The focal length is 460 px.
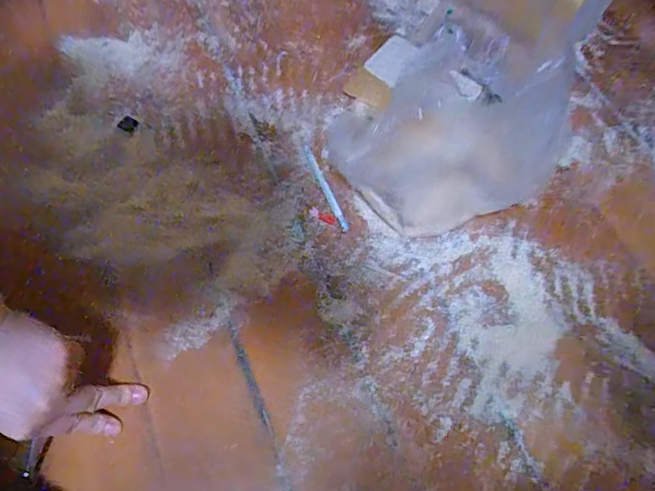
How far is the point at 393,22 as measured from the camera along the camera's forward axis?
0.601 metres

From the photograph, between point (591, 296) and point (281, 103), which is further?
point (281, 103)

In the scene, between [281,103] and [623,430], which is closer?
[623,430]

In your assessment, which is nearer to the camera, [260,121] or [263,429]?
[263,429]

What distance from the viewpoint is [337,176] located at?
0.470 metres

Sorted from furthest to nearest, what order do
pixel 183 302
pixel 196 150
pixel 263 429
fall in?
pixel 196 150 > pixel 183 302 > pixel 263 429

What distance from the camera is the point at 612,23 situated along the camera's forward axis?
1.904ft

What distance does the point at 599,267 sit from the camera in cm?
45.2

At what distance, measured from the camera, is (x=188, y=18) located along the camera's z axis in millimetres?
573

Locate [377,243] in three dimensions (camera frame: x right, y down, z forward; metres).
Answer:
(0.045, 0.000, 0.441)

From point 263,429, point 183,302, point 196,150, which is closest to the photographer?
point 263,429

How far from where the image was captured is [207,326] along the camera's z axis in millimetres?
391

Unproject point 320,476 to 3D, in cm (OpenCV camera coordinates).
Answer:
(-0.6, 18.0, 34.3)

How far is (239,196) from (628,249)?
14.72 inches

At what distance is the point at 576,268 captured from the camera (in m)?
0.447

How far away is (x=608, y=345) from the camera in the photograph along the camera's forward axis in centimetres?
41.6

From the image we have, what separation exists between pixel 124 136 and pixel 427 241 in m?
0.332

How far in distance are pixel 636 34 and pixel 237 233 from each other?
1.702ft

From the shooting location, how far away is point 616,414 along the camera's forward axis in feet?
1.277

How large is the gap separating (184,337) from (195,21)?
0.397m

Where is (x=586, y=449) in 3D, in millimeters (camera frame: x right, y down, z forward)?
(202, 162, 372)

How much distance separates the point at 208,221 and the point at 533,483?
0.354 meters

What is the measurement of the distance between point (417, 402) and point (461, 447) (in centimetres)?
4.7
